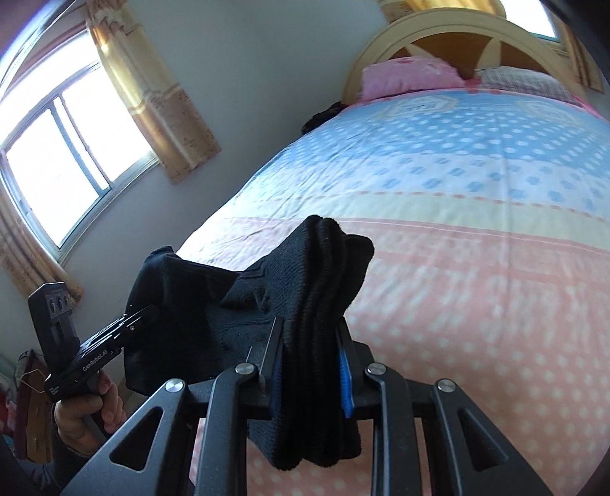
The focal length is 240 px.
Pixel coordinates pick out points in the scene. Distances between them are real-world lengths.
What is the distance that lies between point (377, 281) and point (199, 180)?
56.09 inches

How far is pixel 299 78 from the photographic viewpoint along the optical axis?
1.536 m

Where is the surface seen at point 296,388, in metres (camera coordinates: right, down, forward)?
(-0.005, 0.056, 0.093)

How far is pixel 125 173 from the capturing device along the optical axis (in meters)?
1.025

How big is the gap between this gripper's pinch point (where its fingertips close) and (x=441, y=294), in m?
0.153

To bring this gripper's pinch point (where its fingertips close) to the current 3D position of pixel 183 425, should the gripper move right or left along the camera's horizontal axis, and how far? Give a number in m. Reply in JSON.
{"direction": "left", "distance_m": 0.040}

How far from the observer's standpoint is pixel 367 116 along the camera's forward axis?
803mm

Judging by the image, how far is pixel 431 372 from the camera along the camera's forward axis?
16.1 centimetres

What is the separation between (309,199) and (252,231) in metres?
0.132

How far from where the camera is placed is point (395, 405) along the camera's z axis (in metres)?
0.058

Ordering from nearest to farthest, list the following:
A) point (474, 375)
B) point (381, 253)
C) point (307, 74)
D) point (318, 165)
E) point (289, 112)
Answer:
1. point (474, 375)
2. point (381, 253)
3. point (318, 165)
4. point (307, 74)
5. point (289, 112)

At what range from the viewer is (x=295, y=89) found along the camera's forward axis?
1.648 m

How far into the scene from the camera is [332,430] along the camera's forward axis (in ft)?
0.287

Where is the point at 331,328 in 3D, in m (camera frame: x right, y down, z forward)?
(0.011, 0.030, 0.103)

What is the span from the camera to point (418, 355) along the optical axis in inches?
6.99

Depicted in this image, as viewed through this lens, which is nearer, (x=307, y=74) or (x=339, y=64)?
(x=339, y=64)

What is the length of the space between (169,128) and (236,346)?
1.355 metres

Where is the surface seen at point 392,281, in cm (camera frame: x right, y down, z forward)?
(9.3, 2.1, 24.5)

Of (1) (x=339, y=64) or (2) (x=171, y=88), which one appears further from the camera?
(1) (x=339, y=64)

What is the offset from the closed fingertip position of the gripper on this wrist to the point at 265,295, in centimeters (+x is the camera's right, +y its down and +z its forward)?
(-2.6, -1.7, 1.1)

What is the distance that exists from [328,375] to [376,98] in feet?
4.437

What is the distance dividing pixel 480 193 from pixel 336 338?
322mm

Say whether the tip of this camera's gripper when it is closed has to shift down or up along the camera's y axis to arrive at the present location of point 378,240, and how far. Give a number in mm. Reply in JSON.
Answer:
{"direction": "up", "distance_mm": 65}

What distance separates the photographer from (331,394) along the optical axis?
92mm

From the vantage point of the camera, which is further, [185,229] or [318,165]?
[185,229]

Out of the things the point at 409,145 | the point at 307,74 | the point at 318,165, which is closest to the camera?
the point at 409,145

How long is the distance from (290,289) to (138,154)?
158.7 centimetres
